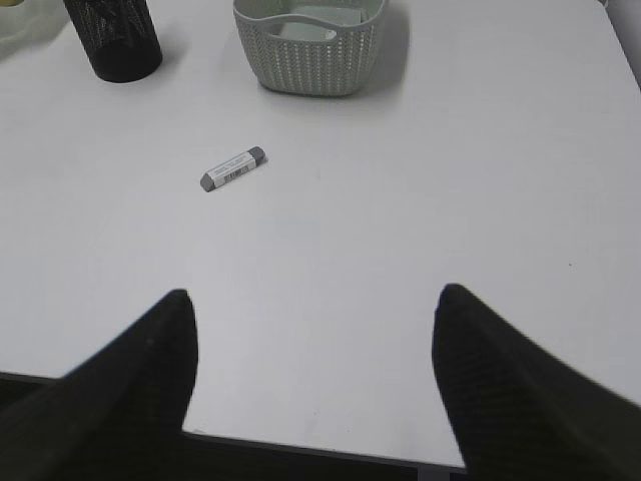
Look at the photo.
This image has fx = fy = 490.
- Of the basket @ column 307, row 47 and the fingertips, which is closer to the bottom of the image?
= the fingertips
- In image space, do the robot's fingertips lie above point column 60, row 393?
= yes
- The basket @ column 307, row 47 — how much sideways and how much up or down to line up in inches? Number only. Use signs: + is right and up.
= (-0.1, 1.2)
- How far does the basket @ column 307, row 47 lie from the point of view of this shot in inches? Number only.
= 18.3
